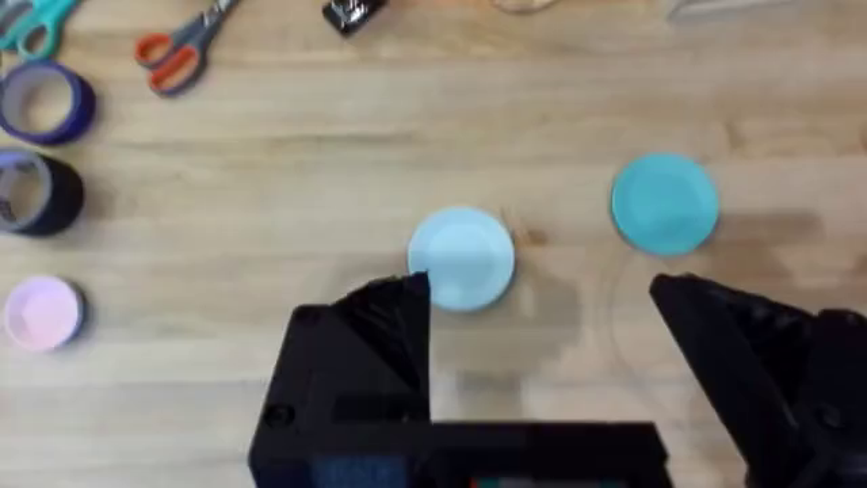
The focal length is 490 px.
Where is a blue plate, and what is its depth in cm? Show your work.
Pixel: (462, 248)
Edge pixels: (432, 215), (494, 299)
Span in the image = √((494 - 432)² + (299 - 215)²) = 104 px
Physical span ≈ 11.3 cm
Distance = focal length × physical span / span in the image = 490 × 11.3 / 104 = 53.2 cm
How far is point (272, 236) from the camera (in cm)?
55.1
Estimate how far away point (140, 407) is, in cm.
53.5
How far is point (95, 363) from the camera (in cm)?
54.0
